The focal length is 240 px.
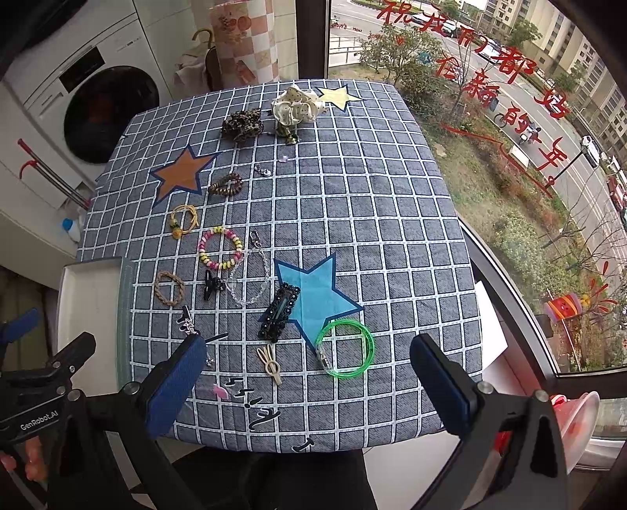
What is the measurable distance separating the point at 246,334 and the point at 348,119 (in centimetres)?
45.3

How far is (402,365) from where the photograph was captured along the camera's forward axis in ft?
0.951

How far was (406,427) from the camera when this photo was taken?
260mm

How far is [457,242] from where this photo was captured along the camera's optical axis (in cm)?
34.2

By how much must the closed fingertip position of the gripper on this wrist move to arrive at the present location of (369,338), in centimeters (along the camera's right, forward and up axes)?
(7.9, 16.6, -5.4)

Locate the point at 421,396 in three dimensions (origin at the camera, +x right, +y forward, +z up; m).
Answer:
(0.159, 0.274, -0.179)

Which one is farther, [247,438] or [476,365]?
[476,365]

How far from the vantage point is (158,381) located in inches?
2.75

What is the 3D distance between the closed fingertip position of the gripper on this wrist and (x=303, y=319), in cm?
18.6

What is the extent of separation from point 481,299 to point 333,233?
0.656m

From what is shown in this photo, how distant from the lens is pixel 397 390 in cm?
27.9

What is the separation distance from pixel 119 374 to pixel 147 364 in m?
0.053

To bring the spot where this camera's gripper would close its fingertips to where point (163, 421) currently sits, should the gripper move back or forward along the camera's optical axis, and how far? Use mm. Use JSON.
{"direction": "back", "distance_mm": 67}

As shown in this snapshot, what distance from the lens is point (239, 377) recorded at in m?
0.287

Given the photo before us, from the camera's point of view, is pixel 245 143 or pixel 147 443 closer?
pixel 147 443

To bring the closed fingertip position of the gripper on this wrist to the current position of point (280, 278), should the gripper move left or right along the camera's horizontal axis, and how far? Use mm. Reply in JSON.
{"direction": "left", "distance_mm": 38}

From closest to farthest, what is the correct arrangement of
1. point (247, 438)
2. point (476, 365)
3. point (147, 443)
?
point (147, 443) < point (247, 438) < point (476, 365)

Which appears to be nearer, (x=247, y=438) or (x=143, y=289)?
(x=247, y=438)

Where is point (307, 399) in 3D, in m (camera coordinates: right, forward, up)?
(0.000, 0.279, -0.170)

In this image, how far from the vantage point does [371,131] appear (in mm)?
424

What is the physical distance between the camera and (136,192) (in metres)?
0.388

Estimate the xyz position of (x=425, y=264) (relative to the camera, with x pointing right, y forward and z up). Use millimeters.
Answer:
(178, 333, 6)

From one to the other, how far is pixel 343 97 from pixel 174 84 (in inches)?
29.90

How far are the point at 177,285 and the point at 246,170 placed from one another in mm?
224

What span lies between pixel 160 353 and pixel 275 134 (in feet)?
1.436

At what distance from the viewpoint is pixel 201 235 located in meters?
0.352

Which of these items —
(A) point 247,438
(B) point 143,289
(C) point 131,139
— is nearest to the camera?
(A) point 247,438
